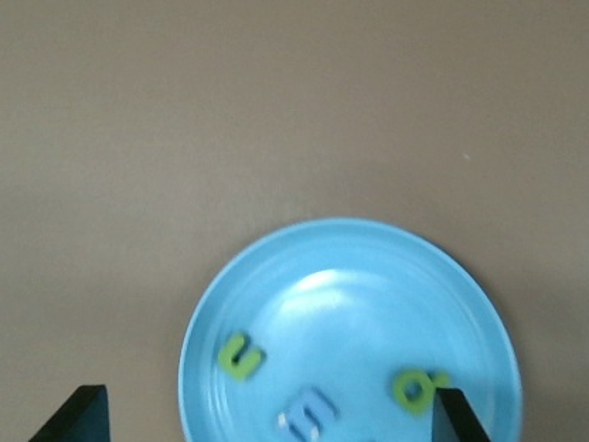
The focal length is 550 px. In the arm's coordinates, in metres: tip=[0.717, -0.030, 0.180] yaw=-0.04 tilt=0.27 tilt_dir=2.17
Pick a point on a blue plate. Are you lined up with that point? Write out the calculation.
Blue plate: pixel (326, 335)
Spot straight below the gripper: (336, 346)
Error right in the image ~ -0.005 m
Error up in the image ~ 0.007 m
Image right, in the arm's axes = (cos(yaw), sin(yaw)) = (cos(-0.04), sin(-0.04)) = (0.999, -0.040)
Image up, in the arm's axes = (-sin(yaw), cos(yaw)) = (0.040, 0.999)
Move = error right * image right + error up * image up = -0.005 * (0.999, -0.040) + 0.007 * (0.040, 0.999) = (-0.005, 0.007) m
Target = tip + move = (0.717, -0.030) + (-0.005, 0.007) = (0.712, -0.023) m
Length of the move = sqrt((-0.005)**2 + 0.007**2) = 0.009 m
Lined up (within 0.02 m)? 0.009 < 0.02, so yes
